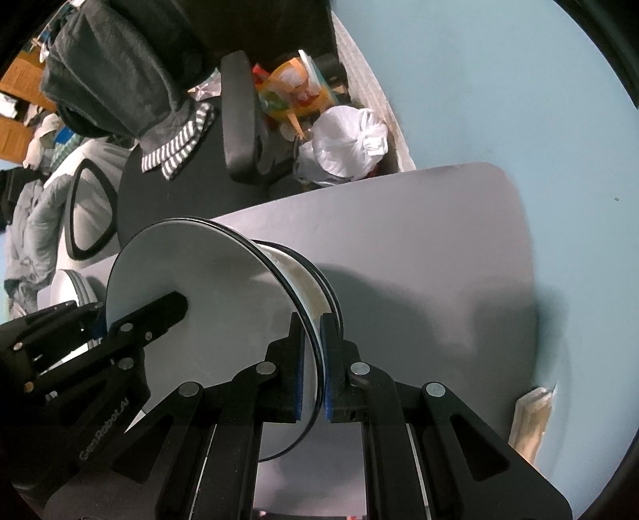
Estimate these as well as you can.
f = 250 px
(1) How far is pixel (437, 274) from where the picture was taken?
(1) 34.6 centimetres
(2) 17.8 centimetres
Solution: 2
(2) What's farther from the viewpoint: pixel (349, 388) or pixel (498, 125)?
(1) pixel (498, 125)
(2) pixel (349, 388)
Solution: 1
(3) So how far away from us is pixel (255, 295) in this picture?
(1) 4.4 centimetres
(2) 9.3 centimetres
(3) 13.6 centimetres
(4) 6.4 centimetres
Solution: 3
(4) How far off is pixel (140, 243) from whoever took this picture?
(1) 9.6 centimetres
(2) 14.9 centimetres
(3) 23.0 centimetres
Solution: 1
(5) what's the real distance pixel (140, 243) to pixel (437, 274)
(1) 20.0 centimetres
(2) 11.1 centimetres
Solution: 1
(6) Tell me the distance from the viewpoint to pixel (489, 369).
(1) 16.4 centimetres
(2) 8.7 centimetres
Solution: 1
